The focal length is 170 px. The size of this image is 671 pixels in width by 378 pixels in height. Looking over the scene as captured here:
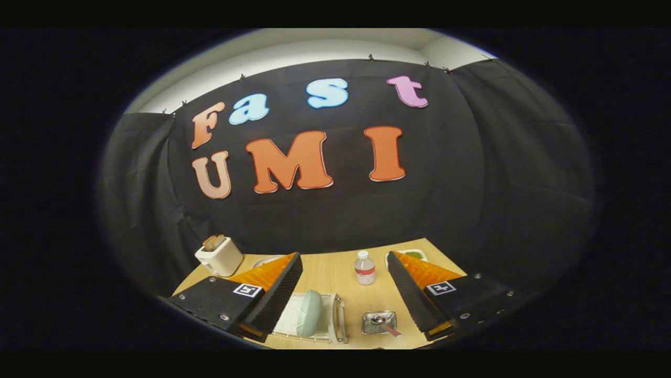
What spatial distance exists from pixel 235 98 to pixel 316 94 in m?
0.37

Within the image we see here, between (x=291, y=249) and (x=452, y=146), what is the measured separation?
0.88m

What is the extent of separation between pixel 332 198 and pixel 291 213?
0.19 meters

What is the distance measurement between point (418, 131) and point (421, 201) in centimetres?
32.2

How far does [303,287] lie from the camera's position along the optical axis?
50.0 cm

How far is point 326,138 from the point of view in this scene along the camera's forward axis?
0.59 meters

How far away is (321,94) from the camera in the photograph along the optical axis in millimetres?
544

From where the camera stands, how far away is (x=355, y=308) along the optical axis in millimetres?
393

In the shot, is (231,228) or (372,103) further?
(231,228)

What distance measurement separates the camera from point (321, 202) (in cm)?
66.0

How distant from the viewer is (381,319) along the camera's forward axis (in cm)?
32.5

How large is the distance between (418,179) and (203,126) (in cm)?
101.8

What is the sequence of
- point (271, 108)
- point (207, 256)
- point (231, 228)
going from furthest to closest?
point (231, 228)
point (271, 108)
point (207, 256)

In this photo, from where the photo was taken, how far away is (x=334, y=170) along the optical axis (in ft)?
2.05

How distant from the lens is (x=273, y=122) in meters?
0.57

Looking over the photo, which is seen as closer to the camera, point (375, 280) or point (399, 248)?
point (375, 280)

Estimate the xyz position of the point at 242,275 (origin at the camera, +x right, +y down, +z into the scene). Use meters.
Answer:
(-0.069, 0.065, 0.096)

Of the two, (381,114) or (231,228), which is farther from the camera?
(231,228)

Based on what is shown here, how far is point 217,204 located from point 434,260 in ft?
3.19

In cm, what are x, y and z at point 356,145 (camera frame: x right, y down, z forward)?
(5.9, -20.8, 59.6)

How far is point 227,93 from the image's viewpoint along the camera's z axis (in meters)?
0.52

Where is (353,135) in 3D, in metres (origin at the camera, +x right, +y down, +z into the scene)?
(0.050, -0.252, 0.586)

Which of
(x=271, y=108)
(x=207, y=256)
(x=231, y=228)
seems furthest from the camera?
(x=231, y=228)
